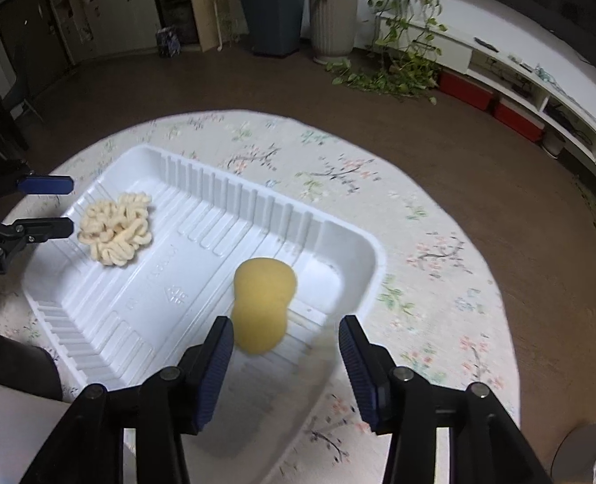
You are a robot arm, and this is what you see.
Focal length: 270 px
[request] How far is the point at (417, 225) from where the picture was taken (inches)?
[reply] 9 in
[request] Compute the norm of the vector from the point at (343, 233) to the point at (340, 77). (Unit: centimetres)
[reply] 144 cm
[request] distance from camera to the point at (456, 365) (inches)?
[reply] 6 in
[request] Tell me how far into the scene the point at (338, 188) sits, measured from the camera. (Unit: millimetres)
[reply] 242 mm
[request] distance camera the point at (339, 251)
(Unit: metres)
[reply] 0.19 m
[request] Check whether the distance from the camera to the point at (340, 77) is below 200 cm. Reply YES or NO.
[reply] YES
